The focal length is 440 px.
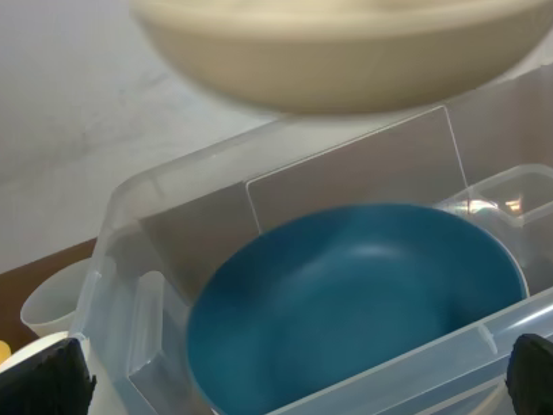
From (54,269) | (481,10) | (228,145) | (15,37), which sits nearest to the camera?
(481,10)

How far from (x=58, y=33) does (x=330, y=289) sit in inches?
17.03

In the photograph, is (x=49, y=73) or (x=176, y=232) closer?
(x=176, y=232)

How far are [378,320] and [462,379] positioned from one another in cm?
16.9

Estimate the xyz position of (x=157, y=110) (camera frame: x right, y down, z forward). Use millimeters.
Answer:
(-151, -124, 573)

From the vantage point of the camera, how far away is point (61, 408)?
0.290 ft

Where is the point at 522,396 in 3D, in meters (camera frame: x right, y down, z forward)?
(0.051, 0.039, 0.088)

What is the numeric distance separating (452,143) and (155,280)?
0.283 m

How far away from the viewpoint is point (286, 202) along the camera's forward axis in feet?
1.278

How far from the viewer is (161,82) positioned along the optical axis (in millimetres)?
559

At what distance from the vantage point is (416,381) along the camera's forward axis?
0.143 m

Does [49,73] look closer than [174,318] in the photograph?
No

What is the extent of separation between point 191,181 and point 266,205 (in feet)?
0.220

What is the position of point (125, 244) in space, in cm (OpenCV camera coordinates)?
(-10.3, 2.6, 30.9)

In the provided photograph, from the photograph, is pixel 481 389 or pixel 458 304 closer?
pixel 481 389

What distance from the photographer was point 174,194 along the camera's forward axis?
0.369 metres

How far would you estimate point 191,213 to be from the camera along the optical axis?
0.378m

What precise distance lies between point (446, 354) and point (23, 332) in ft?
1.600

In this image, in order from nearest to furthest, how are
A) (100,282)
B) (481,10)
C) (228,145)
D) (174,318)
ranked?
(481,10) < (100,282) < (174,318) < (228,145)

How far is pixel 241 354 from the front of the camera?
0.296 metres

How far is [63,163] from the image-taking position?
58.5 cm

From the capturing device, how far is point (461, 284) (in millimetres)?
287

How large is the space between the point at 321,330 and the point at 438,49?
0.229 m
